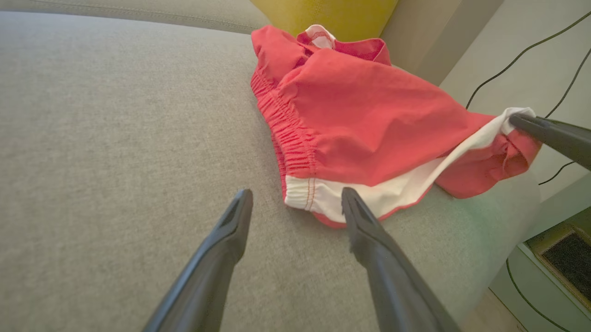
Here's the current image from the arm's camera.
Query: Order the garment at column 360, row 115 and the spot at column 539, row 32 by distance to the camera: which is closest?
Result: garment at column 360, row 115
Query: Order the spot at column 472, row 287 and the spot at column 518, row 85 by distance to the camera: which is closest?
Result: spot at column 472, row 287
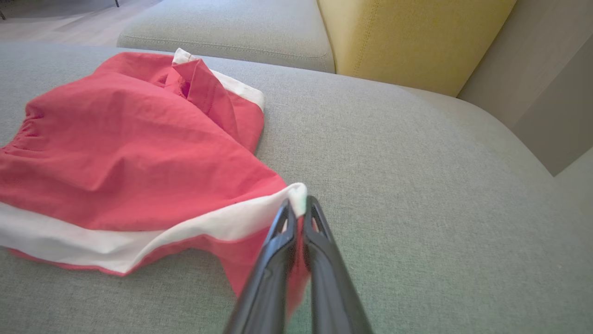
Query: Order the spot at column 479, row 149 and the yellow cushion at column 413, row 37 by distance to the camera: which is closest?
Result: spot at column 479, row 149
Query: Order the spot at column 362, row 44 and the spot at column 164, row 215 by distance to the camera: which is closest?
Result: spot at column 164, row 215
